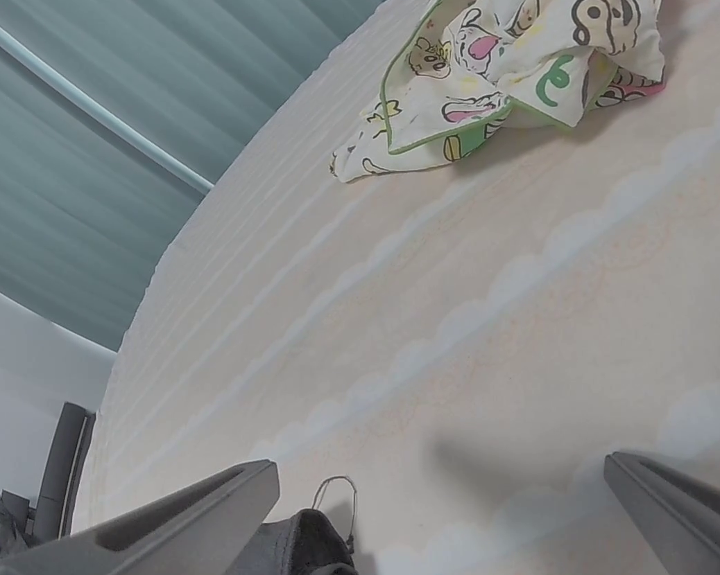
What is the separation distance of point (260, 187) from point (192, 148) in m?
1.132

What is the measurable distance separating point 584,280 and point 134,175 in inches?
73.65

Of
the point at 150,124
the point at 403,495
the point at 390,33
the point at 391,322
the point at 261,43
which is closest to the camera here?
the point at 403,495

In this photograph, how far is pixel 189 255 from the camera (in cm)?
82.6

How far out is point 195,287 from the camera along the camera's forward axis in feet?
1.928

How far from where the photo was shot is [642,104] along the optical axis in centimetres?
11.8

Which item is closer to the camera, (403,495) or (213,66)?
(403,495)

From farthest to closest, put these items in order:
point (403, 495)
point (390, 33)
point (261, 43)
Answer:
point (261, 43) → point (390, 33) → point (403, 495)

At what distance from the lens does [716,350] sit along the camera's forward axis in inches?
2.63

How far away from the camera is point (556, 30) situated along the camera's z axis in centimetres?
10.1

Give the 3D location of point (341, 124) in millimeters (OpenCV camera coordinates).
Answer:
(-27, -198, 421)

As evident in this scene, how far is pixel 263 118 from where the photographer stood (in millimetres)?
1408

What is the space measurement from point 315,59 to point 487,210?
4.595 feet

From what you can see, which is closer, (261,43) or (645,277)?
(645,277)

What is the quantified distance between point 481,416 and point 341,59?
85.5 cm

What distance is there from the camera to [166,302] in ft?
2.562

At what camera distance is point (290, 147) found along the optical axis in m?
0.572

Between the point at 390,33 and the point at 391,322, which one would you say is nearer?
the point at 391,322

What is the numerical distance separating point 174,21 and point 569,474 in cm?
164.7

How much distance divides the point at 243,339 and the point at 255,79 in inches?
52.81

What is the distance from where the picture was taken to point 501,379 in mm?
117

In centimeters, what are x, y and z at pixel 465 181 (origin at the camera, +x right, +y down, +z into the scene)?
(5.6, -5.8, 18.5)

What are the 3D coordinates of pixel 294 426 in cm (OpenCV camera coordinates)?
(-3.8, 7.7, 19.7)
